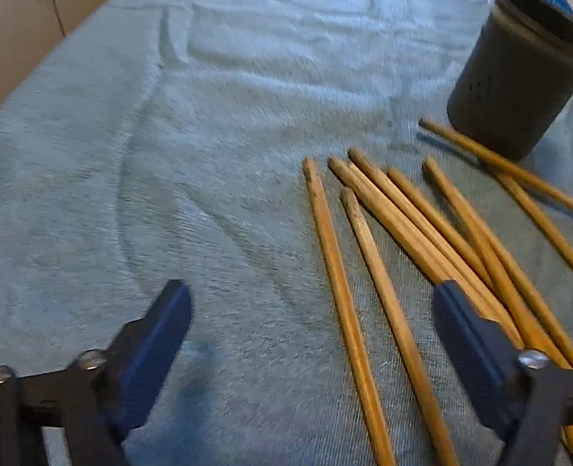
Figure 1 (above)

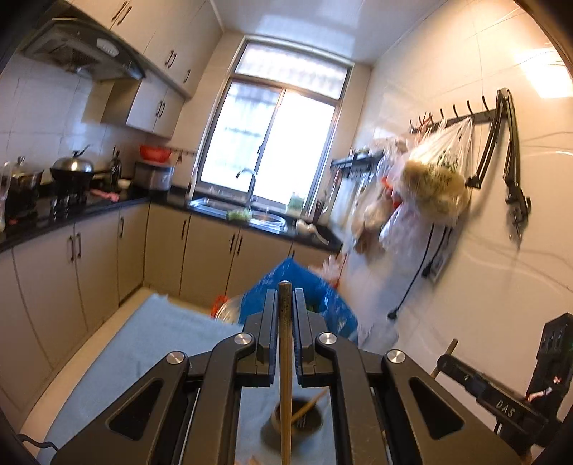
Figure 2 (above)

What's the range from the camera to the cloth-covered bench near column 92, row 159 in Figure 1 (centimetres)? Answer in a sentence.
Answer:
It's 19.5 centimetres away.
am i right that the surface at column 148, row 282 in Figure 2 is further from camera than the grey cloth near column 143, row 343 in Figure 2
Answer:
yes
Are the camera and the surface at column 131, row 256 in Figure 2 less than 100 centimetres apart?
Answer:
no
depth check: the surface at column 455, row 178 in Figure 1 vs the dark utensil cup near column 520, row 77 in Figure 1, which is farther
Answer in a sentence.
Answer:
The surface at column 455, row 178 in Figure 1 is farther.
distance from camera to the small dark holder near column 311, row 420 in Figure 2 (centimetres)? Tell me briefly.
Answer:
Depth: 26.6 centimetres.
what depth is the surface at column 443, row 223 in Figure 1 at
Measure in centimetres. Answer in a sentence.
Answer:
That's 18.0 centimetres.
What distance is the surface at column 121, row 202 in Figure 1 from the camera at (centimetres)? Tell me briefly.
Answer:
18.3 centimetres or so.
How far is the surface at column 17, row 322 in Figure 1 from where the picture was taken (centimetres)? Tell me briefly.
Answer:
14.4 centimetres.
